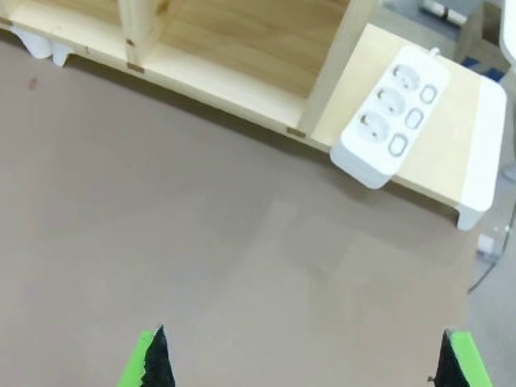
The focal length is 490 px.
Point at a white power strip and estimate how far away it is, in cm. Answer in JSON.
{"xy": [379, 139], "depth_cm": 49.8}
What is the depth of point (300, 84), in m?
0.53
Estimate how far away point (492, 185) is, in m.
0.55
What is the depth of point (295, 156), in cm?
57.9
